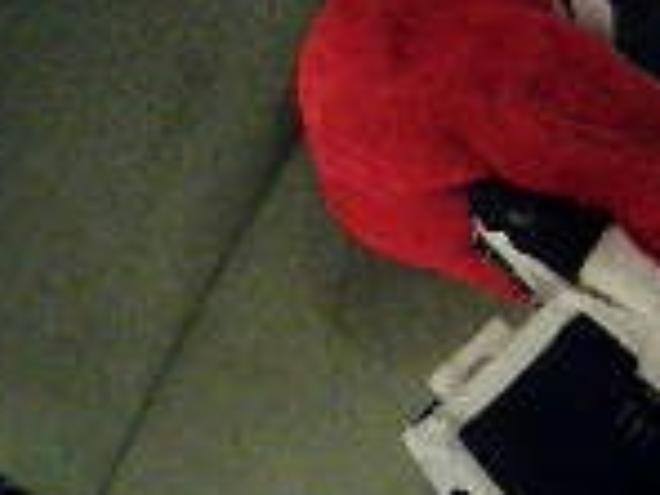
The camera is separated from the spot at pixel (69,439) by 6 inches.
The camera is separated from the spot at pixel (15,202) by 4 inches.
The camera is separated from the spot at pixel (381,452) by 6 inches.
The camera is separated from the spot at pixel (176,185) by 4 inches.
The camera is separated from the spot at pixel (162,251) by 4 inches.
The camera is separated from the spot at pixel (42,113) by 3 inches.
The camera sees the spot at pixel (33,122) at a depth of 4 inches.
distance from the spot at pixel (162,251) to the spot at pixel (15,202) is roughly 3 inches
